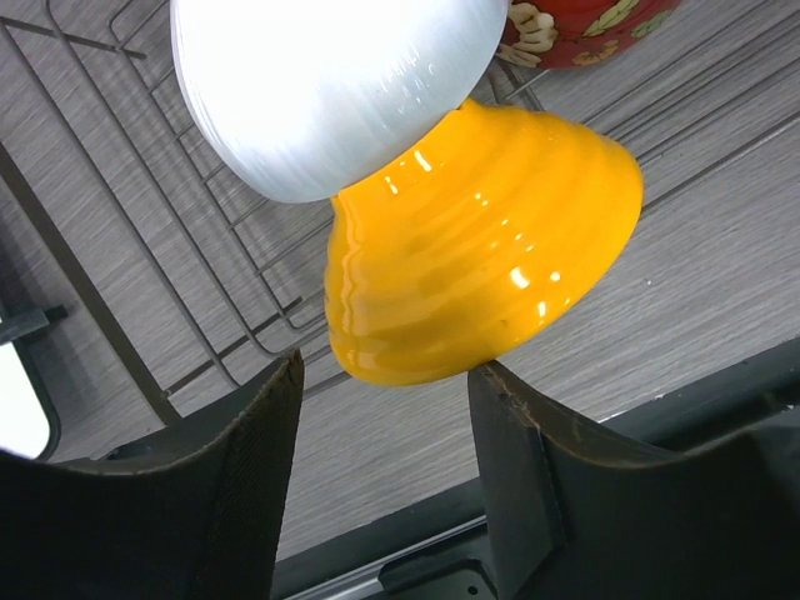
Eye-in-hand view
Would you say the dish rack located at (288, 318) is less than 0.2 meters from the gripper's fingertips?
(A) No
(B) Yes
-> (B)
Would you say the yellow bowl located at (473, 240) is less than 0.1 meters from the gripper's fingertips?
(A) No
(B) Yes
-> (B)
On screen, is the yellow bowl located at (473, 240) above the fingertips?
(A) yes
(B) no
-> (A)
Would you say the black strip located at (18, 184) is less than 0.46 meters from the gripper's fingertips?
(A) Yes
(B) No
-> (A)
